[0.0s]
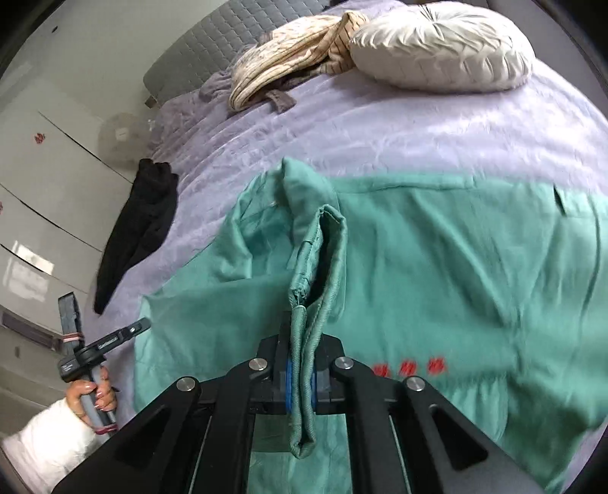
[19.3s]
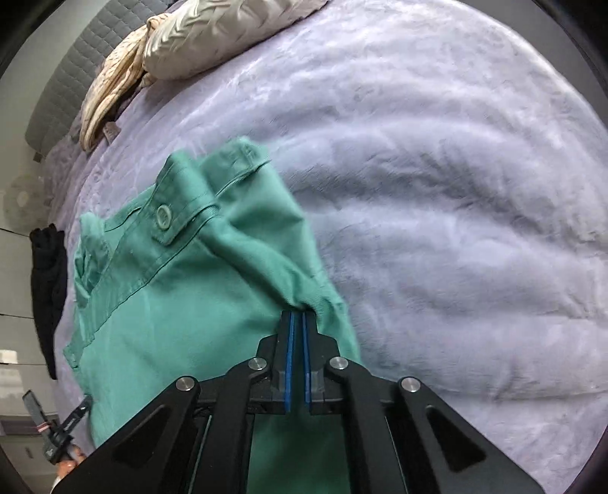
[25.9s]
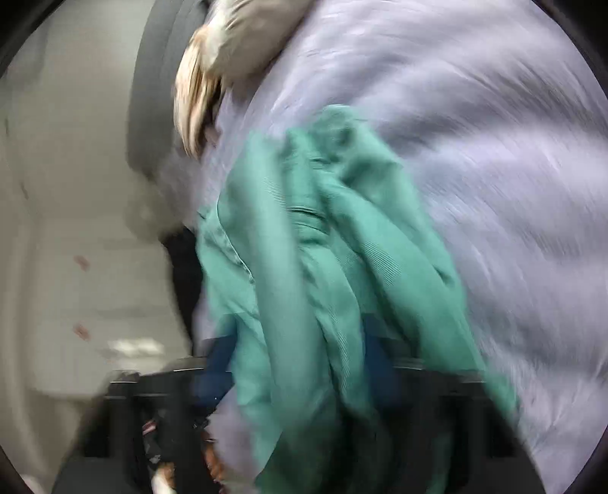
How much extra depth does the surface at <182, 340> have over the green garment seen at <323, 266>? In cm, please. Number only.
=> 178.0
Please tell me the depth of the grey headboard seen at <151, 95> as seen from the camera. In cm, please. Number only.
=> 95.3
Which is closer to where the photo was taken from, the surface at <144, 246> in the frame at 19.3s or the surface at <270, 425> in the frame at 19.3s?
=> surface at <270, 425> in the frame at 19.3s
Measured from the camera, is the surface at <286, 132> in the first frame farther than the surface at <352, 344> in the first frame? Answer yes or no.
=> Yes
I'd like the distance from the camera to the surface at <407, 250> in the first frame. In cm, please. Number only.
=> 16.4
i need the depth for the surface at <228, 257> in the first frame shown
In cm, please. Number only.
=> 26.5
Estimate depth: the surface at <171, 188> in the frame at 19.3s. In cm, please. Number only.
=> 12.7
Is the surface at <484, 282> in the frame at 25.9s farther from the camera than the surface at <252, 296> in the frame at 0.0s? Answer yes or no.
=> No
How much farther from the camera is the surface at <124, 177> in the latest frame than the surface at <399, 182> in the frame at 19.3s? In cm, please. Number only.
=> 135.8
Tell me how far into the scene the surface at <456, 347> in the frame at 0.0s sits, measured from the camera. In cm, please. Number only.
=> 12.1
